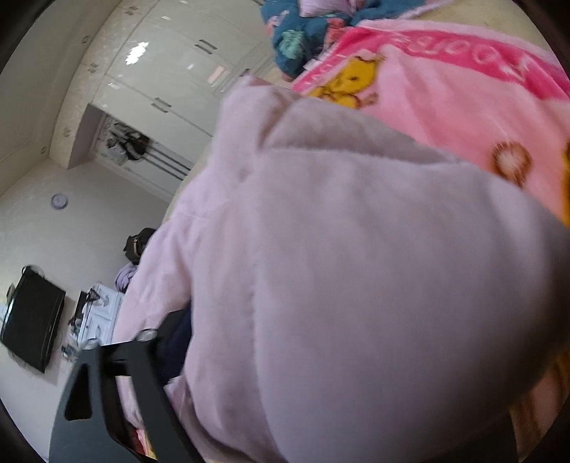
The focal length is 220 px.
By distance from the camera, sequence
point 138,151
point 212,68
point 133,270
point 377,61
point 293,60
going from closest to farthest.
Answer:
point 377,61, point 293,60, point 133,270, point 212,68, point 138,151

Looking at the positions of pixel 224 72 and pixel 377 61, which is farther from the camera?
pixel 224 72

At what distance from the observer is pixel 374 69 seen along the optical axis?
0.21 meters

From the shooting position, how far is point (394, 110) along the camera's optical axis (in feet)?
0.51

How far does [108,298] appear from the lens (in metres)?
1.23

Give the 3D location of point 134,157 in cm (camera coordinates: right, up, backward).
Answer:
(-218.1, 111.7, -250.2)

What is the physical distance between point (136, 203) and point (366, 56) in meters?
3.23

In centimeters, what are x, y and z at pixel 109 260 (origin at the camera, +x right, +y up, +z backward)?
(-183.1, -28.5, -175.0)

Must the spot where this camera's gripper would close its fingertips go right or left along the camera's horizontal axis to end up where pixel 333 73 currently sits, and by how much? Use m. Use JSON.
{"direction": "right", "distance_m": 0.088}

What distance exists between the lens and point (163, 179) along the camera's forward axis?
9.617ft

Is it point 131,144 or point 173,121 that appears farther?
point 131,144

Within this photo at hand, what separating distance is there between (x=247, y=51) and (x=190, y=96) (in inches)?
30.79

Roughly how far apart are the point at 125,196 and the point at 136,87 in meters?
1.55

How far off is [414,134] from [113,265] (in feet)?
8.26

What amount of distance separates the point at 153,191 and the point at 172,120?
142.4cm

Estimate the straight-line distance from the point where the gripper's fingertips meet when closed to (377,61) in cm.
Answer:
31.3

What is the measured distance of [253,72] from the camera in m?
1.86

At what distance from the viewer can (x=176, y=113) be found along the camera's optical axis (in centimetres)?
193.3

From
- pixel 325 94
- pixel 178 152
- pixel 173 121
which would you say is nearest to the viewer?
pixel 325 94

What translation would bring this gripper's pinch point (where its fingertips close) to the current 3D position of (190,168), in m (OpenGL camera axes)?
(-1.396, 1.009, -2.822)

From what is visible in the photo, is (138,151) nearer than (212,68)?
No

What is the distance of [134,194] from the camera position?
104.59 inches

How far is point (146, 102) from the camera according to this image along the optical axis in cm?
172.7

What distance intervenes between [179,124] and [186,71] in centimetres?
62.6

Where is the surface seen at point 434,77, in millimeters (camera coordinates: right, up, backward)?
(144, 150, -130)

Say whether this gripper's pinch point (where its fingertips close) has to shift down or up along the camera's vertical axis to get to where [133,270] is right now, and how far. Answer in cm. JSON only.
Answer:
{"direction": "down", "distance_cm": 27.8}

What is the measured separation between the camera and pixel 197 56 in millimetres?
1586
